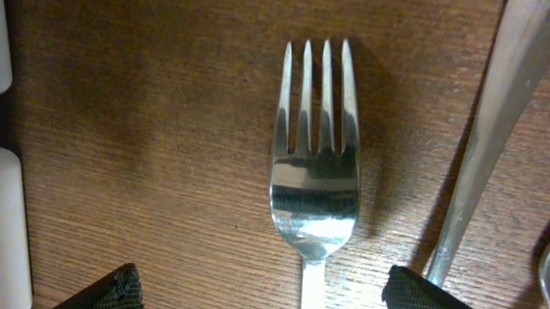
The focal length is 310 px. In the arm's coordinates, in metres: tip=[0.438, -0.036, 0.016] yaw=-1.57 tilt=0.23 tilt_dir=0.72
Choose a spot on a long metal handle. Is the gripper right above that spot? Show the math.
Long metal handle: at (483, 147)
Spot straight below the gripper: (272, 242)
Gap right in the image ≈ 0.065 m
Gap up in the image ≈ 0.039 m
Image right, in the arm's axes = (cos(yaw), sin(yaw)) = (cos(-1.57), sin(-1.57)) = (0.001, -1.000)
Image up, in the arm's axes = (-sin(yaw), cos(yaw)) = (1.000, 0.001)
Move = gap right · image right + gap up · image up = 0.065 · (0.001, -1.000) + 0.039 · (1.000, 0.001) = (0.039, -0.065) m
New position = tip + move = (0.438, -0.036) + (0.039, -0.065) = (0.477, -0.101) m
Length of the move = √(0.039² + (-0.065)²) = 0.076 m
Lined up (within 0.02 m)? 0.076 ≥ 0.02, so no
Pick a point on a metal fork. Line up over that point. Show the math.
Metal fork: at (316, 202)
Spot straight below the gripper: (272, 242)
Gap right in the image ≈ 0.015 m
Gap up in the image ≈ 0.024 m
Image right, in the arm's axes = (cos(yaw), sin(yaw)) = (cos(-1.57), sin(-1.57)) = (0.001, -1.000)
Image up, in the arm's axes = (-sin(yaw), cos(yaw)) = (1.000, 0.001)
Move = gap right · image right + gap up · image up = 0.015 · (0.001, -1.000) + 0.024 · (1.000, 0.001) = (0.024, -0.015) m
New position = tip + move = (0.438, -0.036) + (0.024, -0.015) = (0.462, -0.051) m
Length of the move = √(0.024² + (-0.015)²) = 0.028 m
Lined up already (within 0.02 m)? 0.028 ≥ 0.02, so no
